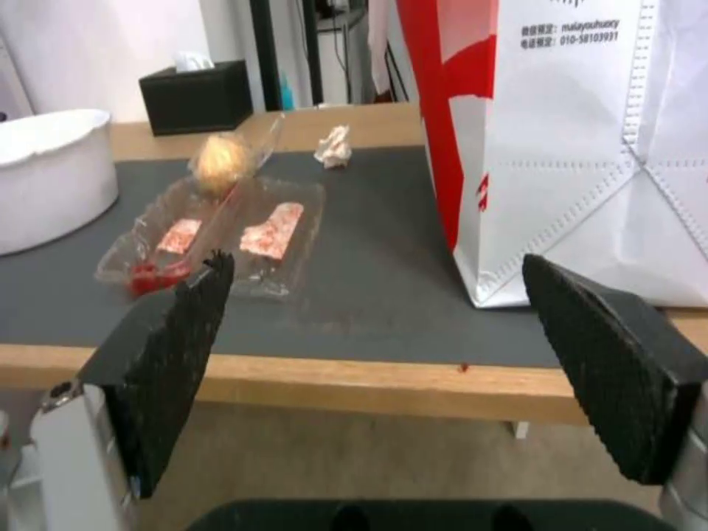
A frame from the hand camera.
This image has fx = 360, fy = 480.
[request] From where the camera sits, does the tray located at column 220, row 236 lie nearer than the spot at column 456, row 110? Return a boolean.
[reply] false
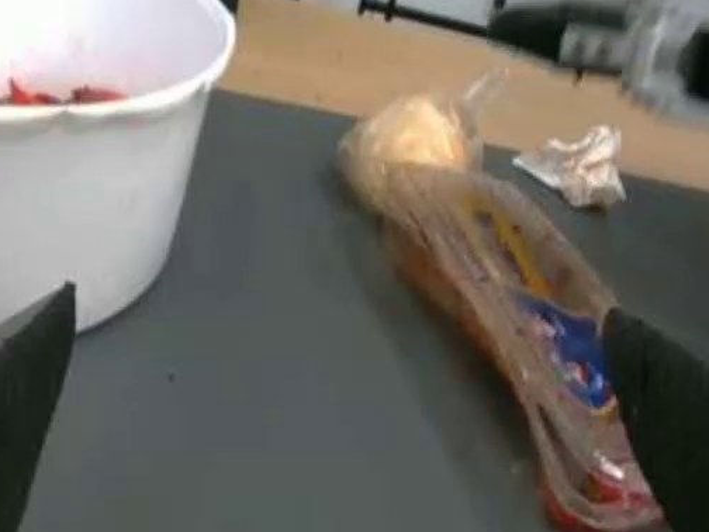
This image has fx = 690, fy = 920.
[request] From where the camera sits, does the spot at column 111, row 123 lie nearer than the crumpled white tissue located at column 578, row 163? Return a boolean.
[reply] true
